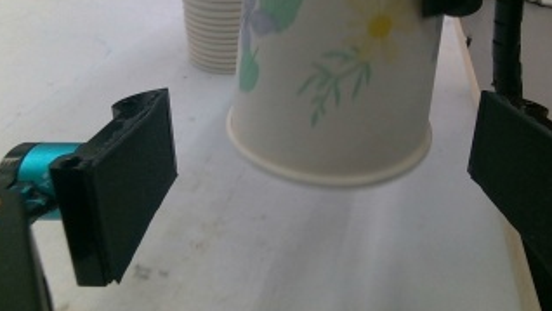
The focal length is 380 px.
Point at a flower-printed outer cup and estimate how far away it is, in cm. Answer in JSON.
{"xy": [327, 124], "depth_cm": 9.4}
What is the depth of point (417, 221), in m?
0.197
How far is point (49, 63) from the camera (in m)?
0.310
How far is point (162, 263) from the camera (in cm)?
17.1
